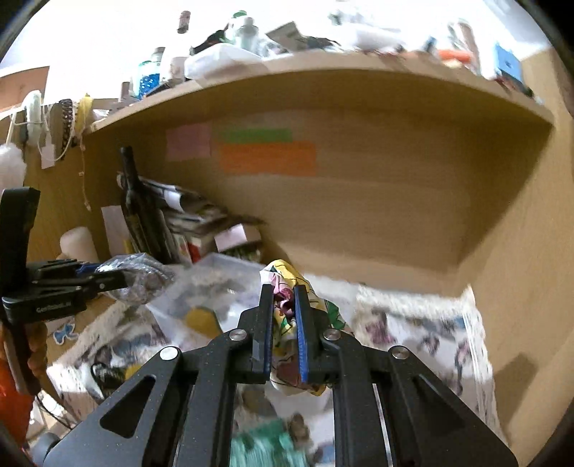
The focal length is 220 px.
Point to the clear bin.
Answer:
(215,284)

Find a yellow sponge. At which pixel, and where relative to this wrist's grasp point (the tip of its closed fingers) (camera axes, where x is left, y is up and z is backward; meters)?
(203,320), offset (0.093, -0.059, -0.106)

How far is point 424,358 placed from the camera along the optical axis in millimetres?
210

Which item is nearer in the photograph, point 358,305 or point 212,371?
point 212,371

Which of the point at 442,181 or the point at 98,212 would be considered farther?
the point at 98,212

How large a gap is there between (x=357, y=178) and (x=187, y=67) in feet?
1.040

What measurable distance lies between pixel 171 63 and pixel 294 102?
201 millimetres

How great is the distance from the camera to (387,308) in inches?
12.21

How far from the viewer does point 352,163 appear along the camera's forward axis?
0.360 metres

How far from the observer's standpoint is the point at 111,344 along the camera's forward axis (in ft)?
0.760

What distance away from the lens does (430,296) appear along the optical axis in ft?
1.044

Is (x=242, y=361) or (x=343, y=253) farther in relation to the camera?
(x=343, y=253)

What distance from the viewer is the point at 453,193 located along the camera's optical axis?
30.5cm

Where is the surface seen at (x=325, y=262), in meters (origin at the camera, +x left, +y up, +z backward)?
(-0.090, -0.049, -0.448)

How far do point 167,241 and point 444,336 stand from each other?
51.6 cm

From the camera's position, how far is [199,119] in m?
0.392

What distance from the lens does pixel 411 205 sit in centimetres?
34.7

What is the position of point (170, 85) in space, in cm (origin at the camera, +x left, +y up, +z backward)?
(13.4, 18.4, -19.5)

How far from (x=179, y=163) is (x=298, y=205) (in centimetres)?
31.5
